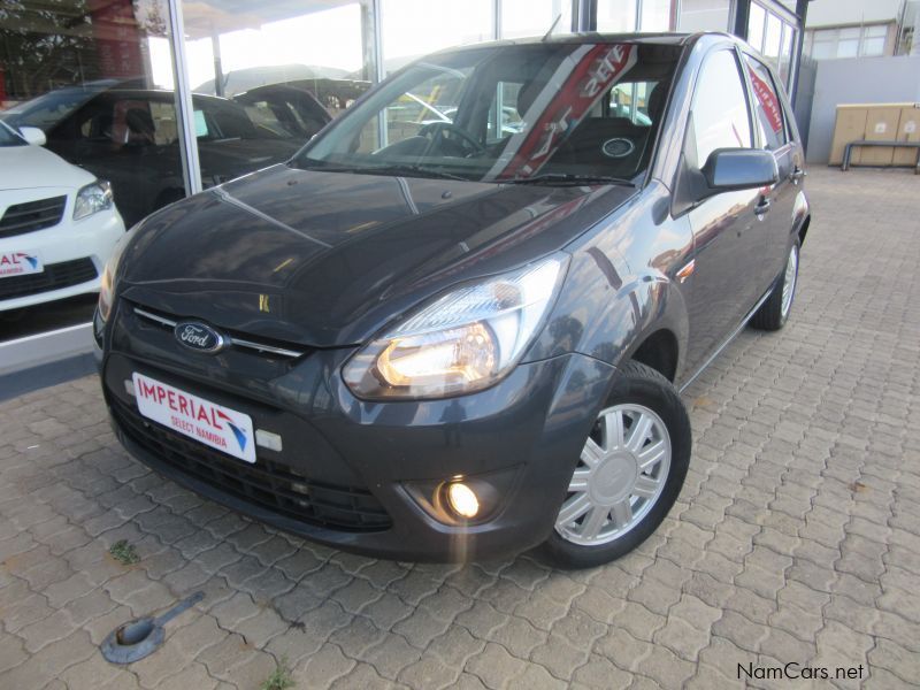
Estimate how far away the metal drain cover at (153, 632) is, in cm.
200.0
